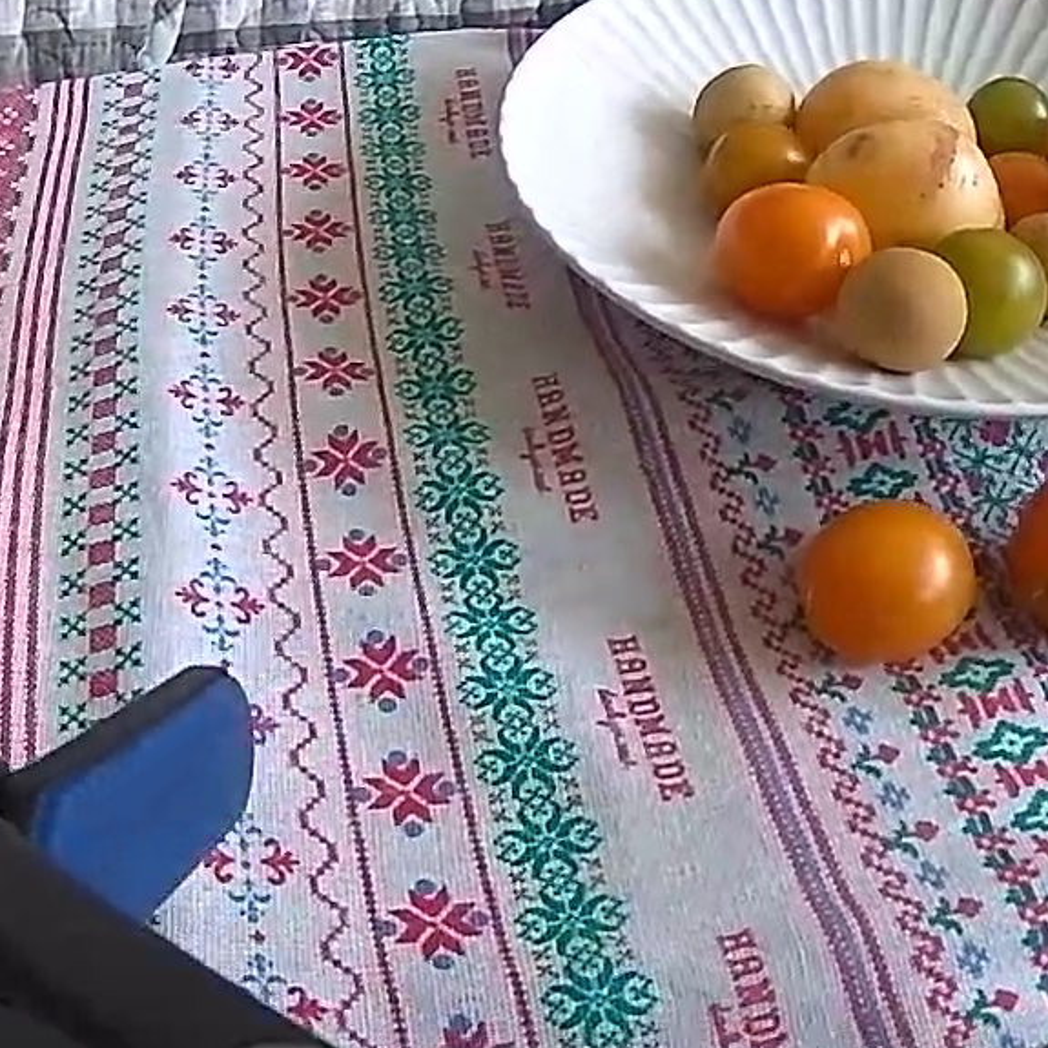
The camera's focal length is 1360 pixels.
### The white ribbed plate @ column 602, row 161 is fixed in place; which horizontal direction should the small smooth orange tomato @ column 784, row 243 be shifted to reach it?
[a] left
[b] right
a

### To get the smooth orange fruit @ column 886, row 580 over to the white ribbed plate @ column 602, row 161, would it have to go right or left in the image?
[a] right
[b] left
b

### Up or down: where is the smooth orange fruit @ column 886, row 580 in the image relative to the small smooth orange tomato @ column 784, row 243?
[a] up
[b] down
b

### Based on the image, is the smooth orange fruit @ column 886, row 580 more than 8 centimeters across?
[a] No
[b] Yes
a

